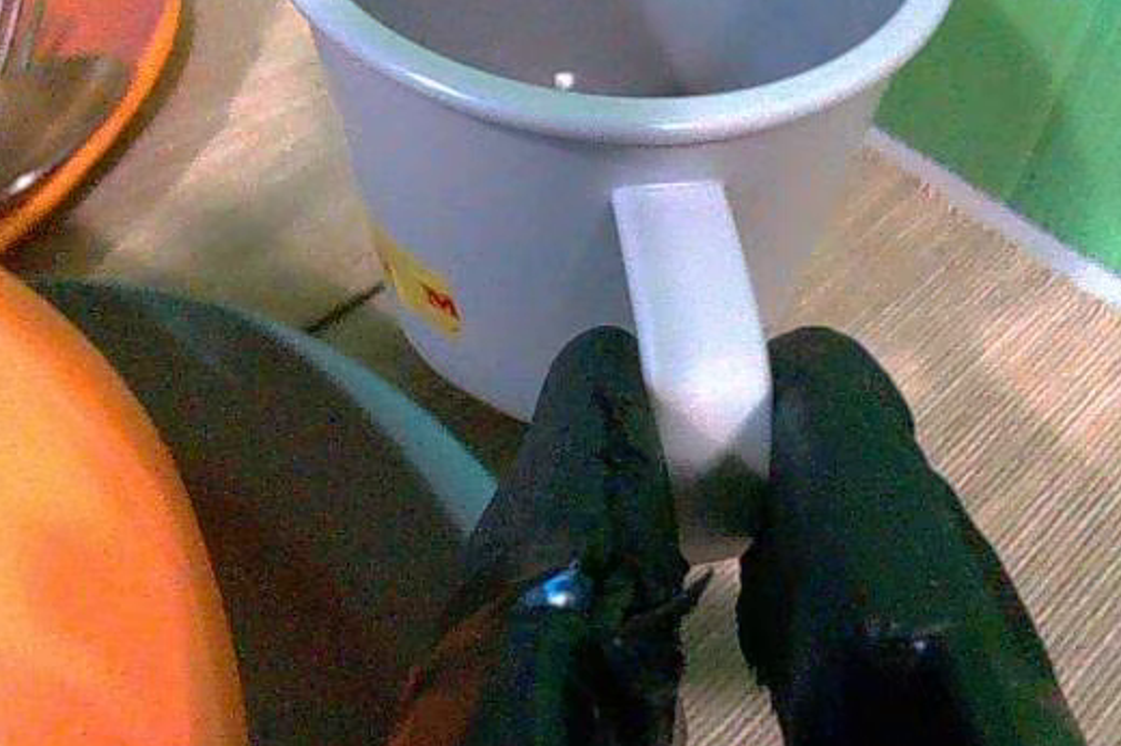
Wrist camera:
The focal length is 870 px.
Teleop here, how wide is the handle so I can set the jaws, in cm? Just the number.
1.1

